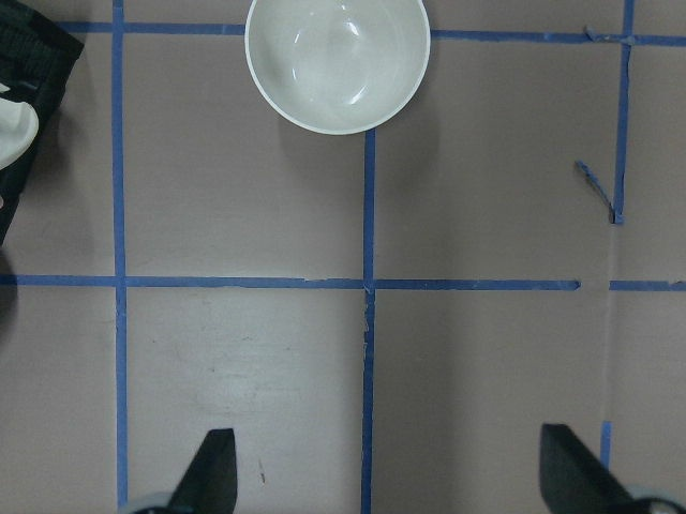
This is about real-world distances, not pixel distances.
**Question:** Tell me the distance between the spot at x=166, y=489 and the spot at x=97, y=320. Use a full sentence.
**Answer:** As the crow flies, the spot at x=166, y=489 to the spot at x=97, y=320 is 0.181 metres.

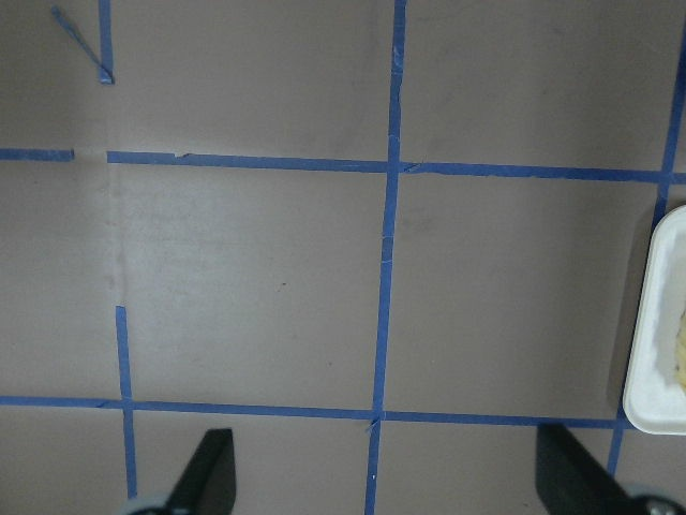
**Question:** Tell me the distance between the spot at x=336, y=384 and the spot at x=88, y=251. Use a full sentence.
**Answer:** As the crow flies, the spot at x=336, y=384 to the spot at x=88, y=251 is 0.260 metres.

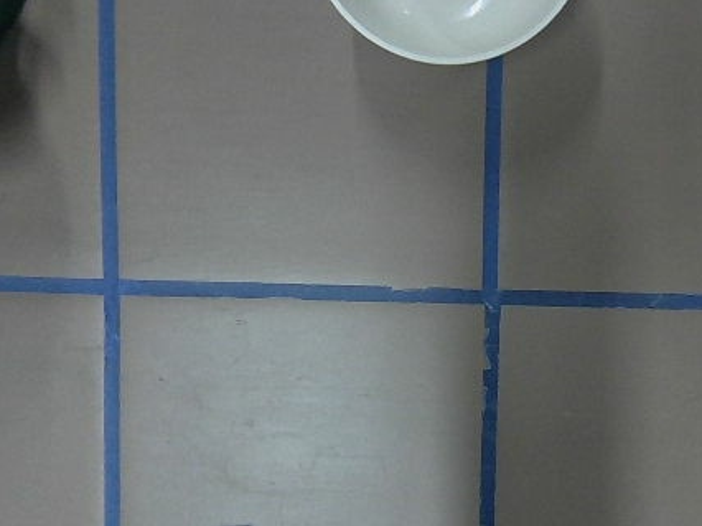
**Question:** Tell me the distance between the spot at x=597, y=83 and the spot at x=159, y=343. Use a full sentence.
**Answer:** As the crow flies, the spot at x=597, y=83 to the spot at x=159, y=343 is 0.319 metres.

